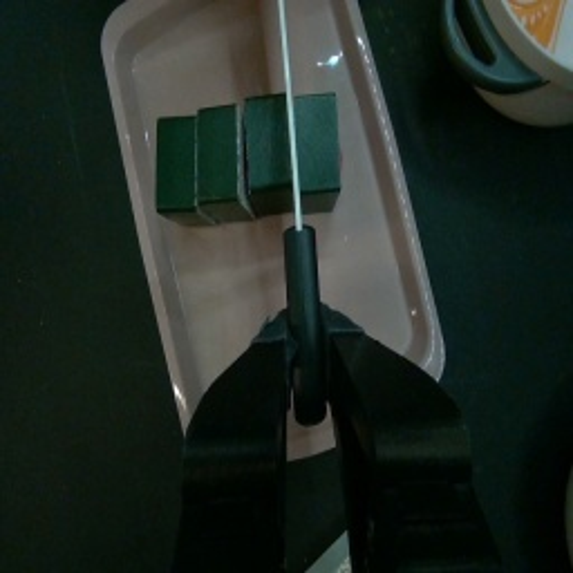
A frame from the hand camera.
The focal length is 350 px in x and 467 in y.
Depth of the surface at [567, 341] from the viewer in centimetres? Number only.
=> 19.6
Compared with the surface at [504, 325], is the surface at [213, 401] closer to the camera? Return a boolean.
=> true
Depth of the surface at [455, 227] from the viewer in centimetres? Number only.
=> 20.7
